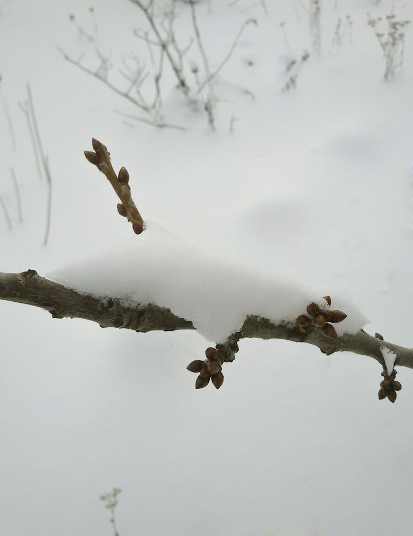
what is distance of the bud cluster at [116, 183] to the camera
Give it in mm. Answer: Its depth is about 278 mm.
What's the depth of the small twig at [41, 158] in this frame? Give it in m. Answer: Estimated at 0.794 m.
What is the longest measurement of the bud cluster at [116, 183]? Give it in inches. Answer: I'd put the bud cluster at [116, 183] at 1.7 in.
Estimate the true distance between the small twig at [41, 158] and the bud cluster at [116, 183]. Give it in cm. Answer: That's roughly 54.8 cm.
